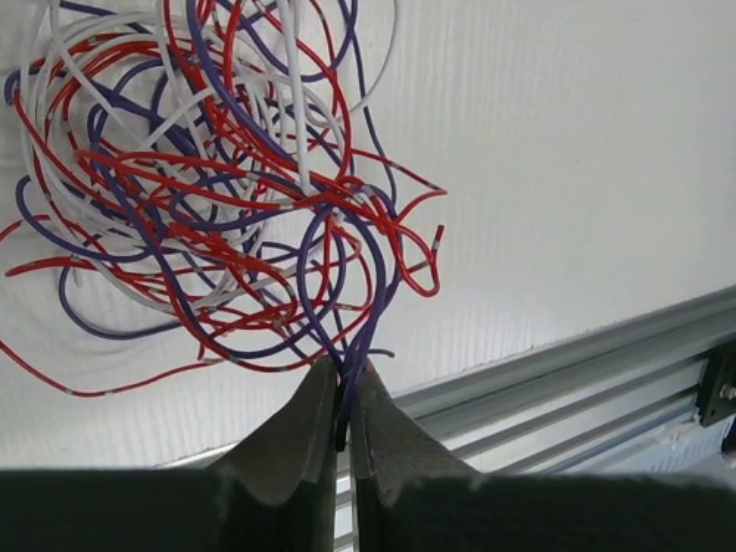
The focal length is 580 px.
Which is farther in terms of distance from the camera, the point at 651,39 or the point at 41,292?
the point at 651,39

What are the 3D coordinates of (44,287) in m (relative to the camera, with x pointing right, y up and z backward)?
(-0.104, -0.004, -0.181)

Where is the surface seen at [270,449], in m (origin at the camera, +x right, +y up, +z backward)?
(-0.014, -0.026, -0.084)

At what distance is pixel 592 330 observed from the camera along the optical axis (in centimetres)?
34.8

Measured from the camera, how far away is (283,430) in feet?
0.302

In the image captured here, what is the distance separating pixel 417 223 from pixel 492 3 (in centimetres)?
9.1

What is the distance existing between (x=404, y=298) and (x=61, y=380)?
0.465 ft

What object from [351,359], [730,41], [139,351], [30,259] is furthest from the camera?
[730,41]

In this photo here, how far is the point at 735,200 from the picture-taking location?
14.90 inches

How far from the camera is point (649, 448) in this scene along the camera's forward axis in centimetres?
43.9

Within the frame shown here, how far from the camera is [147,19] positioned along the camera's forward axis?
0.167 m

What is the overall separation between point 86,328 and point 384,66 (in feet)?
0.461

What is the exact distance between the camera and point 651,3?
278 millimetres

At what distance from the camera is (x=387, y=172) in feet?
0.763

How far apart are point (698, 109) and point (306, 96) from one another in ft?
0.797

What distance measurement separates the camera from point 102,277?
190mm

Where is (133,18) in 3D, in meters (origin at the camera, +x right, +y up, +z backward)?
(-0.068, 0.074, -0.166)

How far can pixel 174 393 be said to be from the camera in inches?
8.58

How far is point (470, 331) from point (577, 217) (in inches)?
3.26

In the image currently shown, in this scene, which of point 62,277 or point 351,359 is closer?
point 351,359

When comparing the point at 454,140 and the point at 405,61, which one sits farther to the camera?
the point at 454,140

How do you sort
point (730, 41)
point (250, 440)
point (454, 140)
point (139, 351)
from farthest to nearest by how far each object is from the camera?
point (730, 41) > point (454, 140) > point (139, 351) > point (250, 440)
